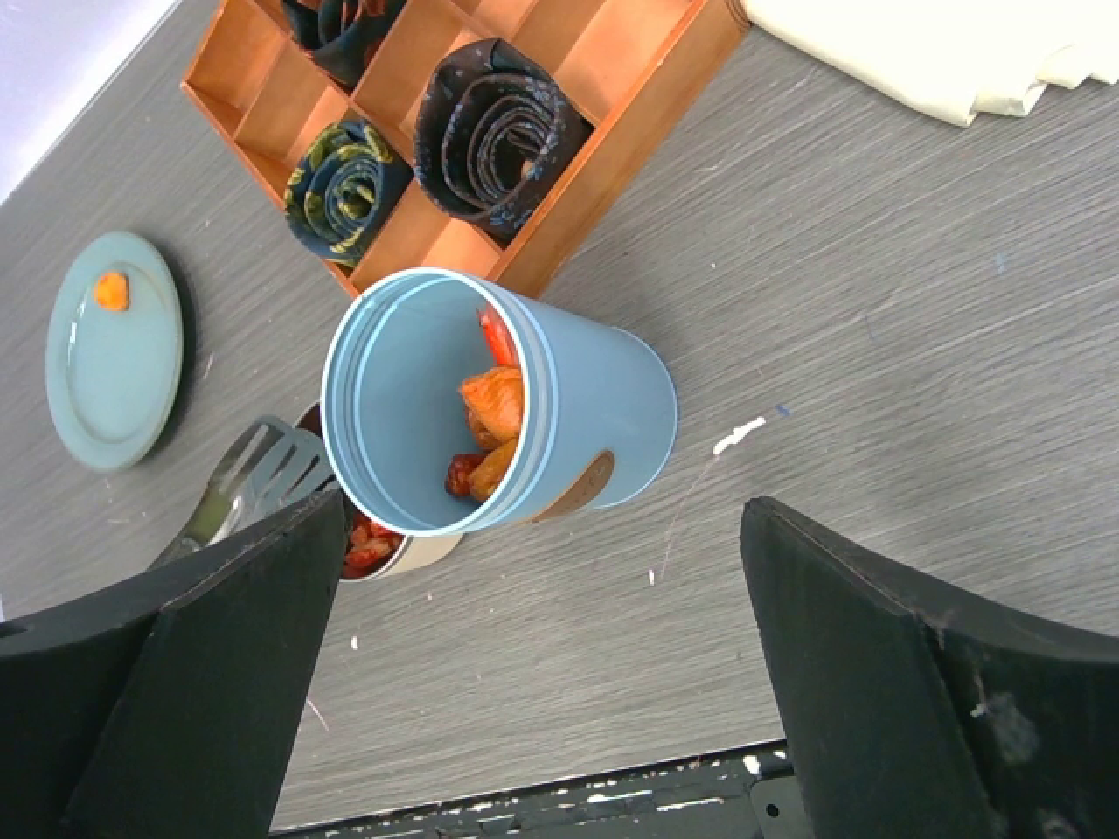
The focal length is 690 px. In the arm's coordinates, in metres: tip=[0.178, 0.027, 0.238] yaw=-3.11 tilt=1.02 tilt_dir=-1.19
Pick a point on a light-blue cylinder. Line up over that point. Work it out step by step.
Light-blue cylinder: at (600, 394)
Going straight down, the gripper lands at: (771, 483)
Offset right in the image ≈ -0.048 m
Offset up in the image ≈ 0.040 m
Image right, in the arm's axes = (cos(yaw), sin(yaw)) = (cos(-3.11), sin(-3.11)) = (-1.000, -0.032)
Image up, in the arm's axes = (-sin(yaw), cos(yaw)) = (0.032, -1.000)
Move = offset right × image right + offset up × image up = -0.048 × (-1.000, -0.032) + 0.040 × (0.032, -1.000) = (0.049, -0.038) m
Goal = tip + move = (0.178, 0.027) + (0.049, -0.038) = (0.227, -0.011) m
Length of the move = √(0.049² + (-0.038)²) = 0.062 m
Lined up to begin with (within 0.02 m)? 0.062 ≥ 0.02, so no
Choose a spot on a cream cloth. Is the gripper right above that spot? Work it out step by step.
Cream cloth: at (953, 60)
Going straight down, the gripper lands at: (771, 483)
Offset right in the image ≈ 0.088 m
Offset up in the image ≈ 0.186 m
Image right, in the arm's axes = (cos(yaw), sin(yaw)) = (cos(-3.11), sin(-3.11)) = (-1.000, -0.032)
Image up, in the arm's axes = (-sin(yaw), cos(yaw)) = (0.032, -1.000)
Move = offset right × image right + offset up × image up = 0.088 × (-1.000, -0.032) + 0.186 × (0.032, -1.000) = (-0.082, -0.189) m
Goal = tip + move = (0.178, 0.027) + (-0.082, -0.189) = (0.096, -0.162) m
Length of the move = √((-0.082)² + (-0.189)²) = 0.206 m
Lined up (within 0.02 m)? 0.206 ≥ 0.02, so no
